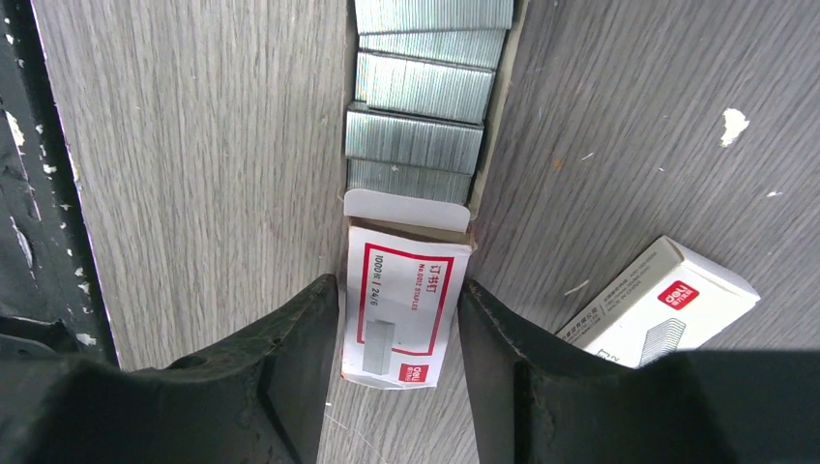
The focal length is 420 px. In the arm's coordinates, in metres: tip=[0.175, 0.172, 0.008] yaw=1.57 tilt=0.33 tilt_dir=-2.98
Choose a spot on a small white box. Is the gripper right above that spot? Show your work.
Small white box: at (411, 246)
Where the gripper would land: (396, 287)
Gap right in the image ≈ 0.006 m
Gap up in the image ≈ 0.028 m
Image right, in the arm's axes = (cos(yaw), sin(yaw)) = (cos(1.57), sin(1.57)) = (0.001, 1.000)
Image up, in the arm's axes = (-sin(yaw), cos(yaw)) = (-1.000, 0.001)
Move = gap right × image right + gap up × image up = 0.006 × (0.001, 1.000) + 0.028 × (-1.000, 0.001) = (-0.028, 0.006) m
New position = tip + move = (0.175, 0.172) + (-0.028, 0.006) = (0.147, 0.178) m
Length of the move = √((-0.028)² + 0.006²) = 0.029 m
Lined up (within 0.02 m)? 0.029 ≥ 0.02, so no
